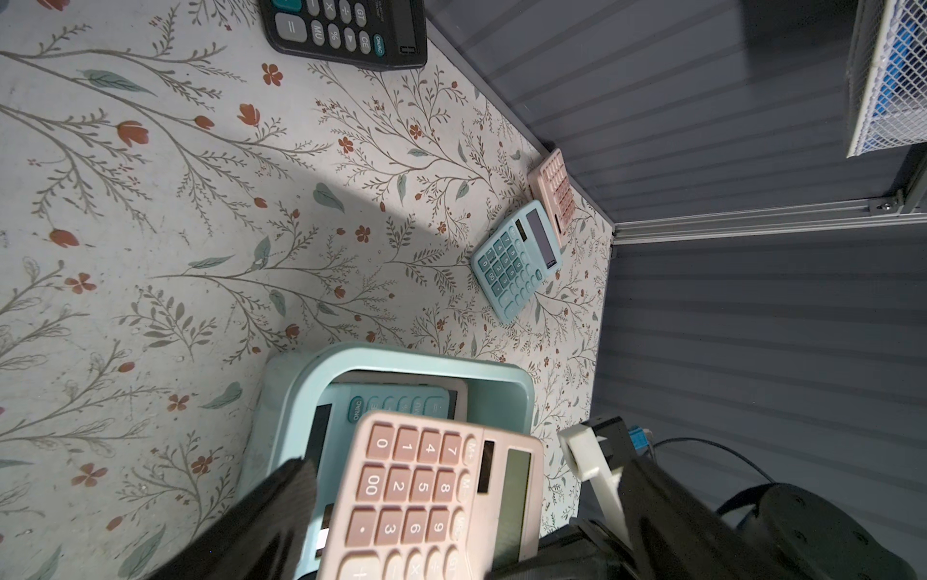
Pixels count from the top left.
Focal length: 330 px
Input: In the camera's view, would moving the gripper a little to the left bring it sideways nearer to the black calculator @ column 362, row 33? Answer in JSON.
Output: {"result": "yes"}
Input: Sliding the blue calculator @ column 516, row 258 straight sideways in the image until it meets the black calculator @ column 362, row 33, which direction would it travel: right or left? Answer in JSON.
Output: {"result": "left"}
